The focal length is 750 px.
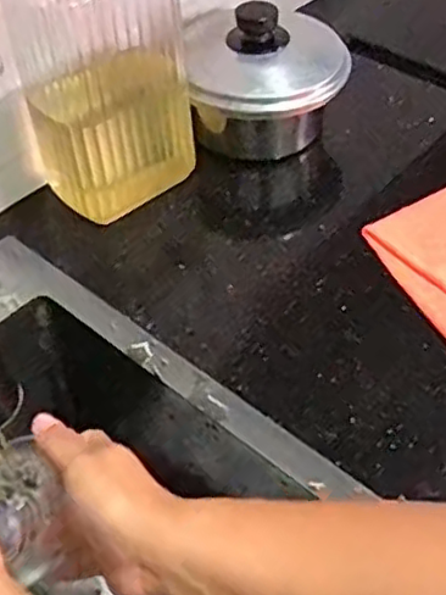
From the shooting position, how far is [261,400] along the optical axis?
528 millimetres

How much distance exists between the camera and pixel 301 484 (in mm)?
489

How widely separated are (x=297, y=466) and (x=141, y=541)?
0.390ft

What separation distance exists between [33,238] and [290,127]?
26.4 centimetres

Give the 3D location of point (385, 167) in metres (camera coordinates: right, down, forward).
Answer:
(0.164, -0.131, 0.740)

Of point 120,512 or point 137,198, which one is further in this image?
point 137,198

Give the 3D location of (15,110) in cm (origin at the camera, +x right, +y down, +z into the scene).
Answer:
(-16.9, -15.3, 61.8)

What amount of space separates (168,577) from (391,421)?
0.592 feet

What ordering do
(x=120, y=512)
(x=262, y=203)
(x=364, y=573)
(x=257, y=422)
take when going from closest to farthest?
(x=364, y=573)
(x=120, y=512)
(x=257, y=422)
(x=262, y=203)

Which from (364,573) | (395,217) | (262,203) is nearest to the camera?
(364,573)

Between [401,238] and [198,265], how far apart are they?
0.169m

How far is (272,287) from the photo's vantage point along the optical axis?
23.72 inches

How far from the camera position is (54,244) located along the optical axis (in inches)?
25.08

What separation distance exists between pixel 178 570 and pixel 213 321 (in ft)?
0.671

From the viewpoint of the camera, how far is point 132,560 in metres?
0.422

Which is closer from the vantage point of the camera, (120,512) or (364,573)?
(364,573)

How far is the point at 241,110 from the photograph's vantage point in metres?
0.638

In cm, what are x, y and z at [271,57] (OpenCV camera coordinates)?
(4.2, -21.5, 65.4)

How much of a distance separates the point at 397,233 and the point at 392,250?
0.70 inches

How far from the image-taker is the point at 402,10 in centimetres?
96.6

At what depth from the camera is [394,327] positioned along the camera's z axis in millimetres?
561

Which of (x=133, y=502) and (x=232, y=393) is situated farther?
(x=232, y=393)

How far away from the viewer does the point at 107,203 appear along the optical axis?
0.634m
